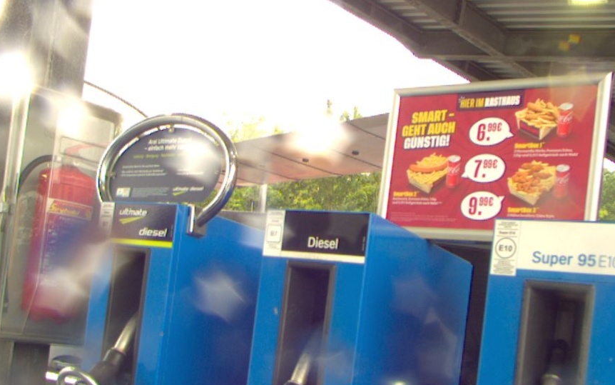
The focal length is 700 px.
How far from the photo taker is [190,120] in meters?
1.46

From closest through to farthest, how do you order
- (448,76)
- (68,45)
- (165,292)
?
1. (165,292)
2. (448,76)
3. (68,45)

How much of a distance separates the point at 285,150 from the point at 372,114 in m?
13.0

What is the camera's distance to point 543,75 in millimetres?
1414

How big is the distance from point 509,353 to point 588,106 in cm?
89

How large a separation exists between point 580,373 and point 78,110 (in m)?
1.55

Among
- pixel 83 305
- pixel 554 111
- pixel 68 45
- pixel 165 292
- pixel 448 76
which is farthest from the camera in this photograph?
pixel 68 45

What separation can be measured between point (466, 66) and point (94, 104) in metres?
1.03

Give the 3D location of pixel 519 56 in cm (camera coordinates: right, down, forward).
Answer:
(40, -24, 141)

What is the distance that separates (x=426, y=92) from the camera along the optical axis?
1.31 m

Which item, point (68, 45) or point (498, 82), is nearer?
point (498, 82)

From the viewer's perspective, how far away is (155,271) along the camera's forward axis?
136cm

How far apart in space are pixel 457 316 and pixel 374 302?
1.58 feet

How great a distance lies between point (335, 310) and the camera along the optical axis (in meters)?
1.26

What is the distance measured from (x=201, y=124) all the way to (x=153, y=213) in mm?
202

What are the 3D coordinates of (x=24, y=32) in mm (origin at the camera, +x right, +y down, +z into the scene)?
(-814, -436, 2067)

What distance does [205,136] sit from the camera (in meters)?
1.33

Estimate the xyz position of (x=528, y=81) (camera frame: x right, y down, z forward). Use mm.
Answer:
(416, -196, 1403)

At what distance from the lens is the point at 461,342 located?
65.2 inches

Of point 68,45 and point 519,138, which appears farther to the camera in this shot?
point 68,45

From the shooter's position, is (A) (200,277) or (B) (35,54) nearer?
(A) (200,277)

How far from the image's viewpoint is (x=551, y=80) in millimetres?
1272

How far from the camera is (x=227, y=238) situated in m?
1.39
